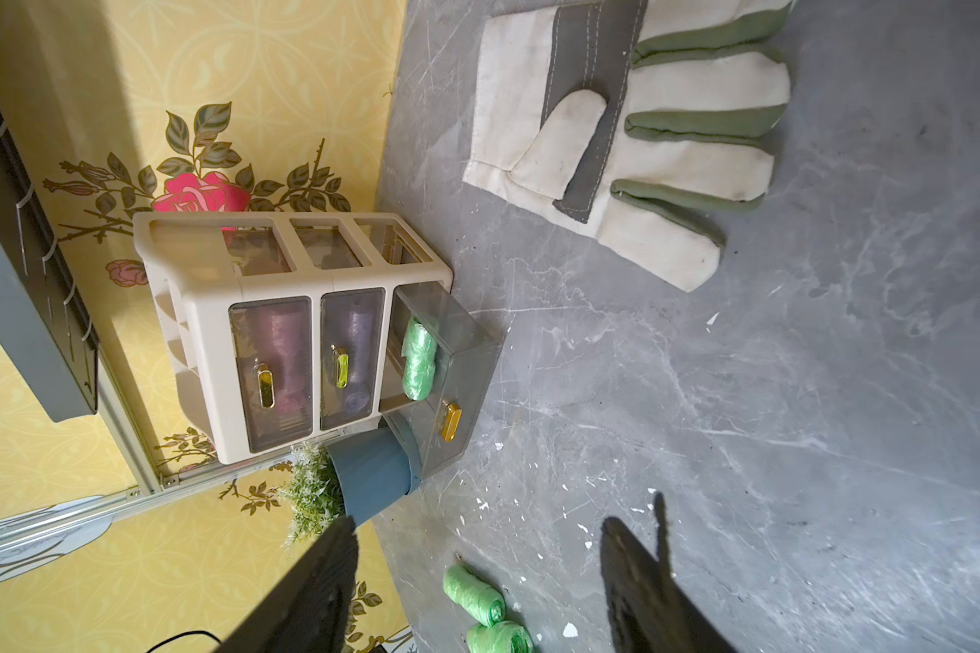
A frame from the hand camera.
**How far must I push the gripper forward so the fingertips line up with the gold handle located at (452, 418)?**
9.6 inches

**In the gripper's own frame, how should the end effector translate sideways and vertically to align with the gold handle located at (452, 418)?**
left: 0.8 inches, then down: 6.5 inches

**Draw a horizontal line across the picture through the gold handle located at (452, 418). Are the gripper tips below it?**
yes

